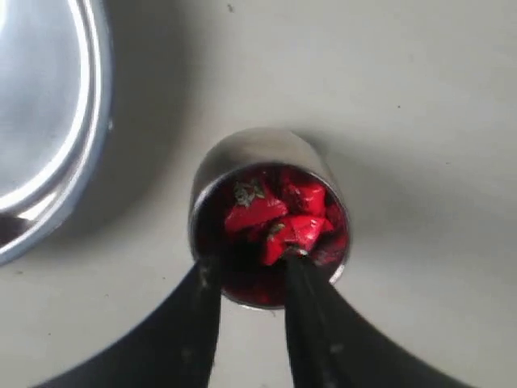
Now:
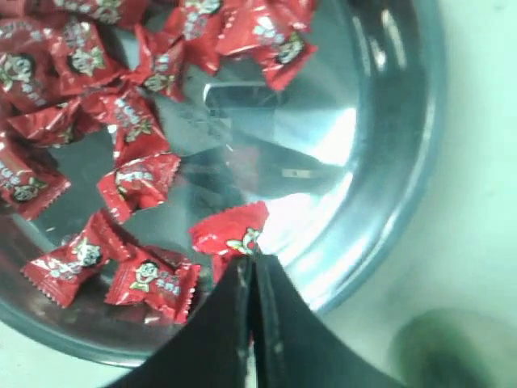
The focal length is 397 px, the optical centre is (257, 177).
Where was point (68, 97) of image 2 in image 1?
out of view
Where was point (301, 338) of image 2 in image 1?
on the gripper
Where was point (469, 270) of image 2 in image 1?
[254, 95]
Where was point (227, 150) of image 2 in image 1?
out of view
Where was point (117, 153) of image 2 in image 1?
out of view
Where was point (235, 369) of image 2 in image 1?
on the gripper
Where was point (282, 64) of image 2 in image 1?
out of view
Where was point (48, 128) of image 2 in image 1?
out of view
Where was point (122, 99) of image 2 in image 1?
out of view
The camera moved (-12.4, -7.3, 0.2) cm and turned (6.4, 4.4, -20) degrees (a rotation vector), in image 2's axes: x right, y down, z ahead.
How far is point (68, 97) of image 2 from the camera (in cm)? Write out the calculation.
Same point in image 1: out of view, so can't triangulate
Depth by eye ≈ 18.8 cm
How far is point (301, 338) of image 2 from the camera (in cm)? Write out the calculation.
Same point in image 1: it moves with the camera, so can't triangulate
Depth by eye ≈ 7.4 cm
